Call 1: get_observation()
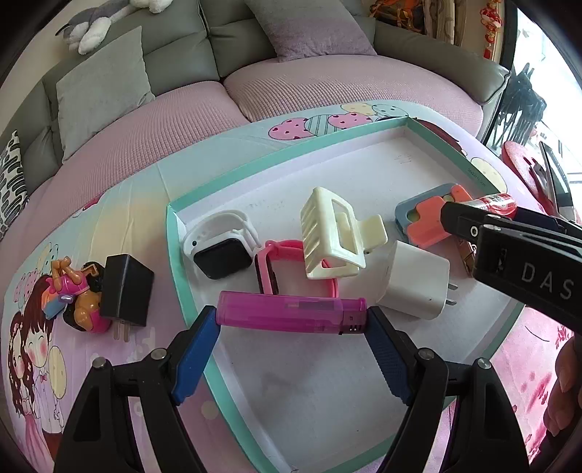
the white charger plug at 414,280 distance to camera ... 12.0 cm.
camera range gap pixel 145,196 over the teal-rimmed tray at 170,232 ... 6.7 cm.
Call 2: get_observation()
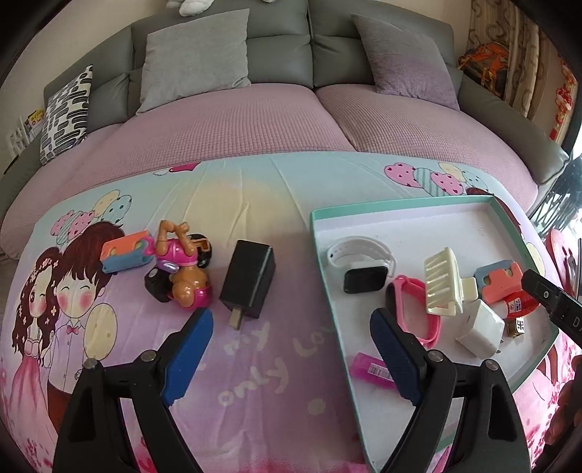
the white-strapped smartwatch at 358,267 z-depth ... 16.3 cm.
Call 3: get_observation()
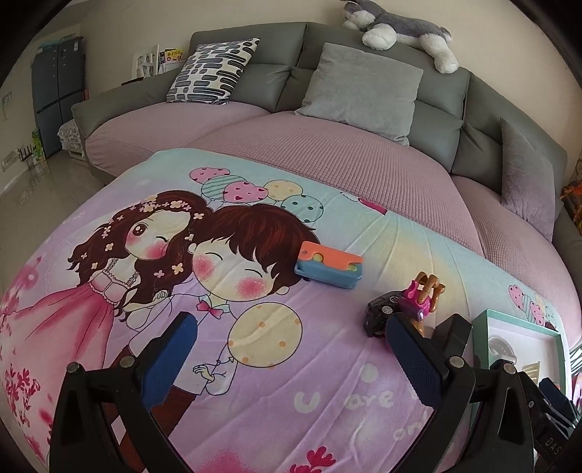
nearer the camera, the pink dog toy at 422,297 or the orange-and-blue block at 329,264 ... The pink dog toy.
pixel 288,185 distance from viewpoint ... 34.0 cm.
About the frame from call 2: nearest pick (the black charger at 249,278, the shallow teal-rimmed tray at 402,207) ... The black charger.
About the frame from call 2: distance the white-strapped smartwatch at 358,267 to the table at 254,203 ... 14.1 cm.
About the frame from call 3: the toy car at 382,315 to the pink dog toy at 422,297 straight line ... 3.9 cm.
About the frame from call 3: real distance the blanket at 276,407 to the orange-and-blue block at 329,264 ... 14.2 cm.
